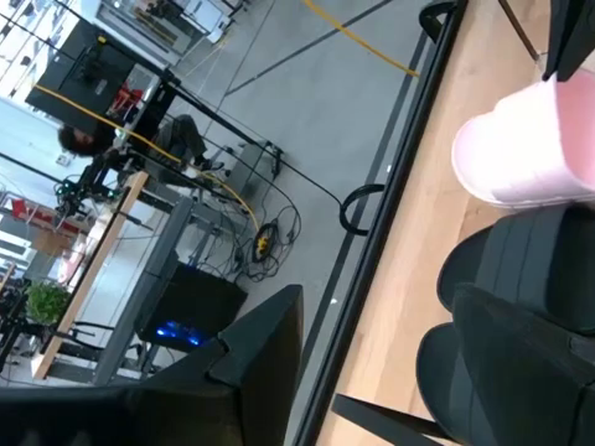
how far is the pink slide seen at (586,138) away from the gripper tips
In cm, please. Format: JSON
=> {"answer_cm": 30.3}
